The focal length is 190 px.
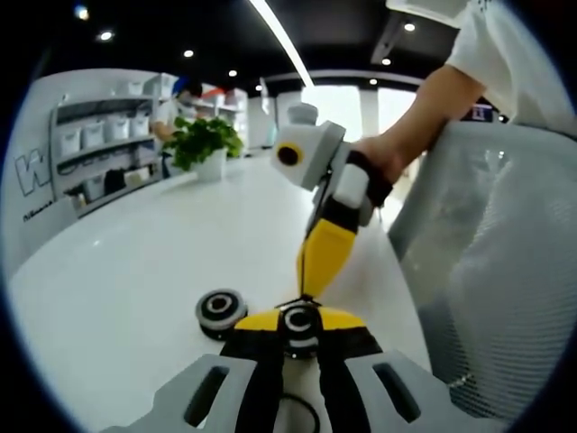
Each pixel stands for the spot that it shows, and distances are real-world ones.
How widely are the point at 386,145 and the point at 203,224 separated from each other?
12.55 inches

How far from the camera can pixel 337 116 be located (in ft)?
14.541

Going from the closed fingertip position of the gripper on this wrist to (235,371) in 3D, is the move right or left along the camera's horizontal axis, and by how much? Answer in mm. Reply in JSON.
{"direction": "left", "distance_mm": 24}

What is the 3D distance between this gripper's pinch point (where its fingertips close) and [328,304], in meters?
0.046

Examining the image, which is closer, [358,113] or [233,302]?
[233,302]

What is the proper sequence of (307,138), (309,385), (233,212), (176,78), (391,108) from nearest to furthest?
(309,385), (307,138), (233,212), (176,78), (391,108)

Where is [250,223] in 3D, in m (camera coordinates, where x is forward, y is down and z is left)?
(0.320, 0.002, 0.075)

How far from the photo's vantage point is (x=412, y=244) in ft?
0.734

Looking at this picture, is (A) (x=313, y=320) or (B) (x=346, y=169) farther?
(B) (x=346, y=169)

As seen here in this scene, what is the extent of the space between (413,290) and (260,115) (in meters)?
5.375

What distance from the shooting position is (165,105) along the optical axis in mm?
1028

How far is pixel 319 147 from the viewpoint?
172 millimetres

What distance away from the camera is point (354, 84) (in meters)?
3.989

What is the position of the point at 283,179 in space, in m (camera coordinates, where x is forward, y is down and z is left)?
(0.639, -0.142, 0.037)

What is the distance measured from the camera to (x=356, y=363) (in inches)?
2.08

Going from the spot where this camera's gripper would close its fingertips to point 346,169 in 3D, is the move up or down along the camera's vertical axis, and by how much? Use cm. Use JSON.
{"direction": "up", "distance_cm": 9.8}

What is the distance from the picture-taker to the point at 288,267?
20.4cm

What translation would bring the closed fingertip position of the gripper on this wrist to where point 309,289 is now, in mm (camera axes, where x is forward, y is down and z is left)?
(2, -15, -6)

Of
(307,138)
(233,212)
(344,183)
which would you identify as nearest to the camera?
(344,183)

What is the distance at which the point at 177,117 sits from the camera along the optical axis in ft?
1.938

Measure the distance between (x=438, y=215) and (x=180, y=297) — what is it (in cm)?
30.9

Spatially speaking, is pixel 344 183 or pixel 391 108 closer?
pixel 344 183

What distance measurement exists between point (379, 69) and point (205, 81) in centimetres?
384.6

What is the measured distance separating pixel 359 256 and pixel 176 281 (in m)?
0.214

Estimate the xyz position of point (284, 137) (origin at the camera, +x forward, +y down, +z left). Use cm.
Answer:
(17.9, -8.4, 1.0)

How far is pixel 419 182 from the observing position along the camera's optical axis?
0.737ft

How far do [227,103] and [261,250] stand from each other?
170.81 inches
